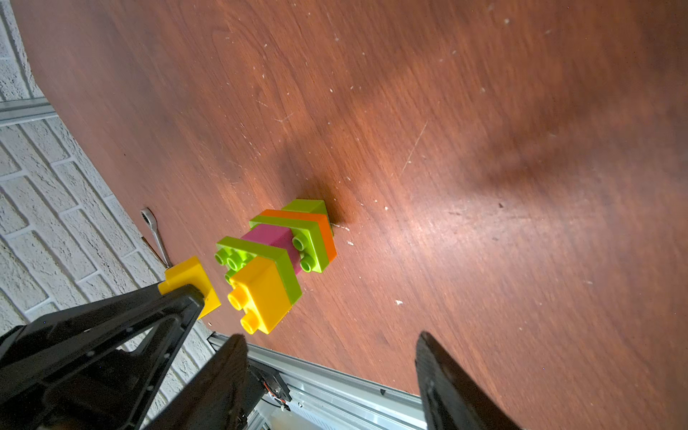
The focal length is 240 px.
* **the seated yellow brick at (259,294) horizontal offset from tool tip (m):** left by 0.04
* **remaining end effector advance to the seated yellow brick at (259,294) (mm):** 29
